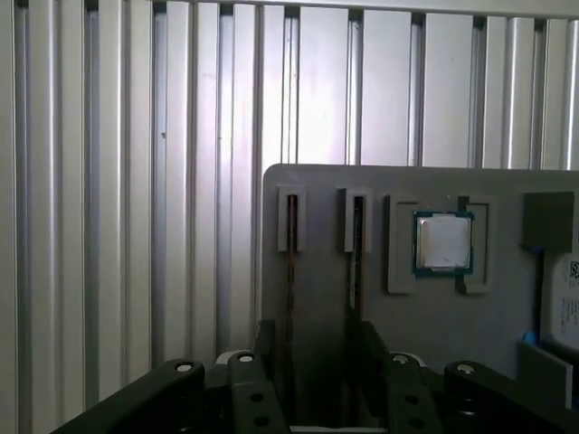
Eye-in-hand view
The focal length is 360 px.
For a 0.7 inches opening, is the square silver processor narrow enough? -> No
